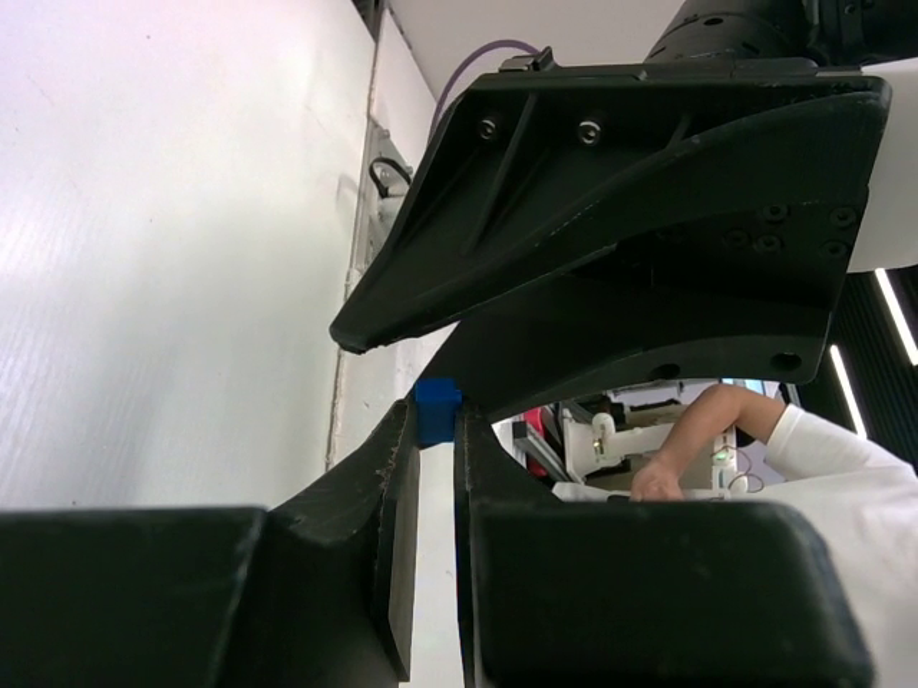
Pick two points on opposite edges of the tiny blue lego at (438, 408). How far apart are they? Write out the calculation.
True size ≈ 1.9 cm
Edges: (435, 378), (442, 443)
Apparent size = √((442 - 435)² + (443 - 378)²) = 65 px
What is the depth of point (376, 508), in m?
0.080
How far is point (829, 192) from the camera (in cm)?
11.9
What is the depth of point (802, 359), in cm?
15.6
